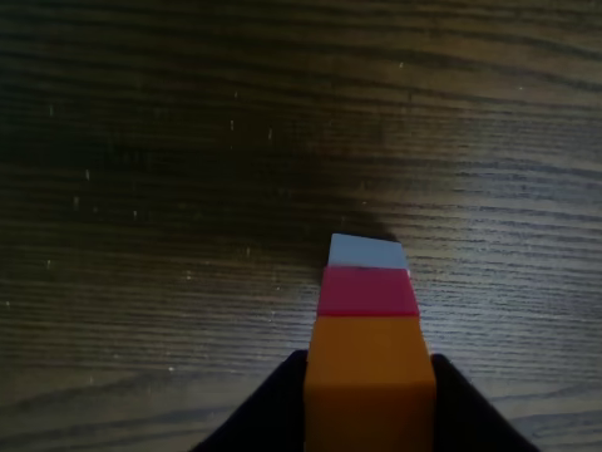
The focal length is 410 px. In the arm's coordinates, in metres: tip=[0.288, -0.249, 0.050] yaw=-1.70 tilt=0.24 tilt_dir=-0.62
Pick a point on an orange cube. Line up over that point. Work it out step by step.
Orange cube: at (368, 376)
Spot straight below the gripper: (363, 377)
Error right in the picture ≈ 0.001 m
Error up in the picture ≈ 0.010 m
Picture right, in the arm's axes = (cos(yaw), sin(yaw)) = (cos(-1.70), sin(-1.70)) = (-0.129, -0.992)
Picture up, in the arm's axes = (-sin(yaw), cos(yaw)) = (0.992, -0.129)
Move = error right × picture right + error up × picture up = 0.001 × (-0.129, -0.992) + 0.010 × (0.992, -0.129) = (0.010, -0.002) m
Target = tip + move = (0.288, -0.249) + (0.010, -0.002) = (0.298, -0.251) m
Distance to move = √(0.010² + (-0.002)²) = 0.010 m
Lined up already (within 0.02 m)? 0.010 < 0.02, so yes
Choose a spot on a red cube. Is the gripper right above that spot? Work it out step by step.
Red cube: at (368, 291)
Spot straight below the gripper: (363, 377)
Error right in the picture ≈ 0.002 m
Error up in the picture ≈ 0.012 m
Picture right, in the arm's axes = (cos(yaw), sin(yaw)) = (cos(-1.70), sin(-1.70)) = (-0.129, -0.992)
Picture up, in the arm's axes = (-sin(yaw), cos(yaw)) = (0.992, -0.129)
Move = error right × picture right + error up × picture up = 0.002 × (-0.129, -0.992) + 0.012 × (0.992, -0.129) = (0.012, -0.004) m
Target = tip + move = (0.288, -0.249) + (0.012, -0.004) = (0.300, -0.253) m
Distance to move = √(0.012² + (-0.004)²) = 0.013 m
Lined up (within 0.02 m)? 0.013 < 0.02, so yes
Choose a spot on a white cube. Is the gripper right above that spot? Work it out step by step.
White cube: at (370, 251)
Spot straight below the gripper: (363, 377)
Error right in the picture ≈ 0.005 m
Error up in the picture ≈ 0.015 m
Picture right, in the arm's axes = (cos(yaw), sin(yaw)) = (cos(-1.70), sin(-1.70)) = (-0.129, -0.992)
Picture up, in the arm's axes = (-sin(yaw), cos(yaw)) = (0.992, -0.129)
Move = error right × picture right + error up × picture up = 0.005 × (-0.129, -0.992) + 0.015 × (0.992, -0.129) = (0.014, -0.007) m
Target = tip + move = (0.288, -0.249) + (0.014, -0.007) = (0.302, -0.256) m
Distance to move = √(0.014² + (-0.007)²) = 0.016 m
Lined up (within 0.02 m)? 0.016 < 0.02, so yes
